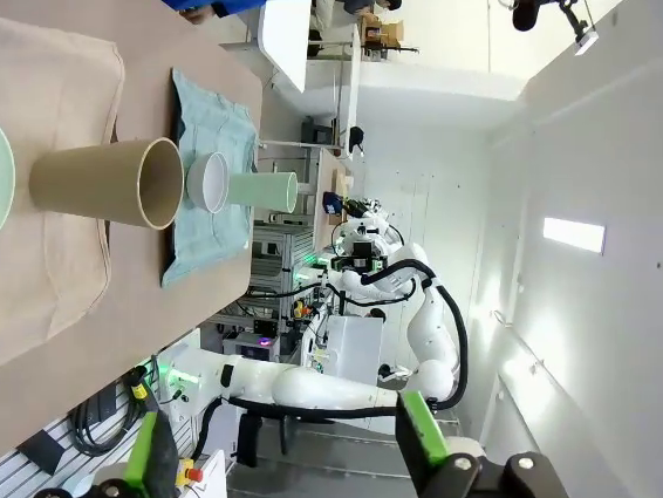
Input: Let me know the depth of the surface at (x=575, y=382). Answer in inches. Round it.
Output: I'd say 94 in.
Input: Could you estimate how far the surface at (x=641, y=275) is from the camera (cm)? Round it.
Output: It's 182 cm away.
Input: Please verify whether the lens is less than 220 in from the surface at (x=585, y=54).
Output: yes
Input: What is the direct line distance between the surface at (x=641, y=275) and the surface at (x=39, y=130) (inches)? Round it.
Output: I get 96 in.
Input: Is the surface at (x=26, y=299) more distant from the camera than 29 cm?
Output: yes
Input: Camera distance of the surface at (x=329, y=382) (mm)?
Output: Estimated at 965 mm.
